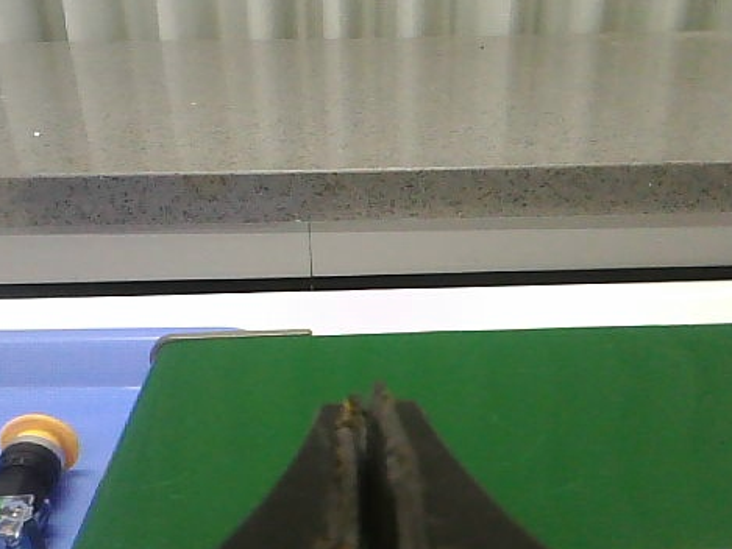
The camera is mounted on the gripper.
Q: If I'm looking through this camera, how far away is the spot at (188, 3)?
Options: 1644 mm | 1021 mm
A: 1021 mm
Q: If I'm looking through this camera, how far away is the spot at (720, 347)?
Options: 367 mm | 193 mm | 698 mm
A: 367 mm
Q: If I'm looking through this camera, how far away is the spot at (71, 332)?
Options: 230 mm | 327 mm | 161 mm | 465 mm
A: 465 mm
Q: If I'm looking through this camera, how far away is the spot at (291, 504)?
Options: 87 mm | 60 mm
A: 87 mm
Q: If I'm looking through this camera, how far away is the spot at (350, 212)?
Options: 218 mm | 348 mm | 557 mm
A: 557 mm
Q: If I'm looking through this camera, how far away is the spot at (42, 248)?
Options: 373 mm | 569 mm | 869 mm | 1326 mm
A: 569 mm
